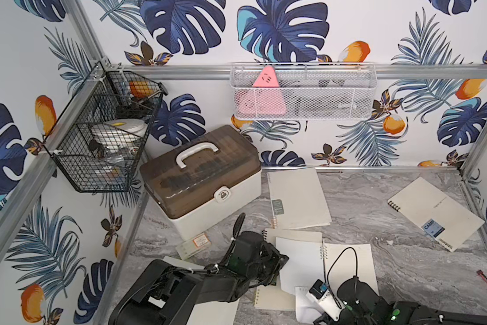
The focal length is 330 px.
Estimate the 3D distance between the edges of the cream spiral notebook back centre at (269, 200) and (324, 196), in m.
0.191
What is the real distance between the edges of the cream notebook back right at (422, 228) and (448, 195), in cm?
17.4
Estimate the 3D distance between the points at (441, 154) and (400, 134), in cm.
20.2
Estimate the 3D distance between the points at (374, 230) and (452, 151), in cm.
45.1
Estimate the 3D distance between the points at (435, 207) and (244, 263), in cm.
71.2
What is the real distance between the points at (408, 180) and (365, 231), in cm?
29.0
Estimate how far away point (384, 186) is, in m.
1.194
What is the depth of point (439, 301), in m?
0.922
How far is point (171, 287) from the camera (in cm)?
54.0
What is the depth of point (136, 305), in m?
0.499
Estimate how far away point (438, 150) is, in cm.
121.0
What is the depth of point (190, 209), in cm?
94.7
